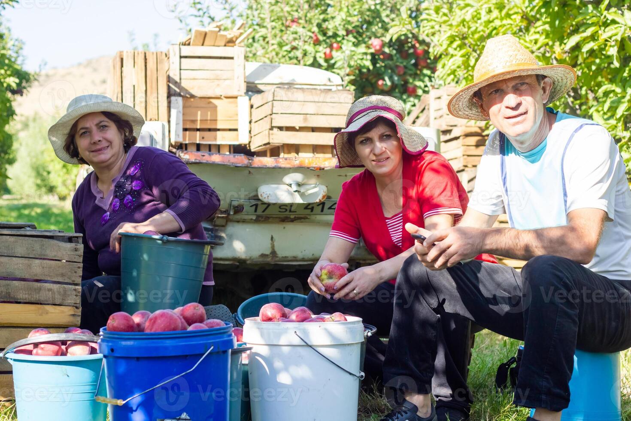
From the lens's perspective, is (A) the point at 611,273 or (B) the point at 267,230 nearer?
(A) the point at 611,273

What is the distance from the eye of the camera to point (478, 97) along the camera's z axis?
2922 millimetres

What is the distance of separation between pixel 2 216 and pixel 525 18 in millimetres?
12767

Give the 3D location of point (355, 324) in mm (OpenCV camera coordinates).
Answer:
(151, 430, 2389)

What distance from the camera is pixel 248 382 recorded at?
2549 millimetres

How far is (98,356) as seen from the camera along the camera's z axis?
91.3 inches

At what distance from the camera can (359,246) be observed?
4406 mm

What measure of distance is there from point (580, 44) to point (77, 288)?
13.1 ft

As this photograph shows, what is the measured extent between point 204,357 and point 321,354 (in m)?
0.48

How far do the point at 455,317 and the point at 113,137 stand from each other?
6.99ft

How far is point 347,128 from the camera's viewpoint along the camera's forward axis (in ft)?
10.5

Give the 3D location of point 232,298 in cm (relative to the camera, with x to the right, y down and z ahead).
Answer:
(-72, 76, 548)

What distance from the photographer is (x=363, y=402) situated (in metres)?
3.05

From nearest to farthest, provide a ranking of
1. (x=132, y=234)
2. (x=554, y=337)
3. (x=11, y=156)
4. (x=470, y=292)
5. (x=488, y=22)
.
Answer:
(x=554, y=337)
(x=470, y=292)
(x=132, y=234)
(x=488, y=22)
(x=11, y=156)

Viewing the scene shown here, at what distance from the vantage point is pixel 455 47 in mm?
6066

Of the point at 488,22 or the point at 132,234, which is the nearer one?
the point at 132,234

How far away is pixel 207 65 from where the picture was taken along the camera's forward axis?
5633 mm

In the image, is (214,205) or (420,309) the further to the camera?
(214,205)

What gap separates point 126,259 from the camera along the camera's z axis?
304cm

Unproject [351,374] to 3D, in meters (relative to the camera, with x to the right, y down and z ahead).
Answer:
(0.14, 0.62, 2.39)

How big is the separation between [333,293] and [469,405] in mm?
770

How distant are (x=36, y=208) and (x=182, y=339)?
21997mm

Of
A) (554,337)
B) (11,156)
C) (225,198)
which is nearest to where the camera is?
(554,337)
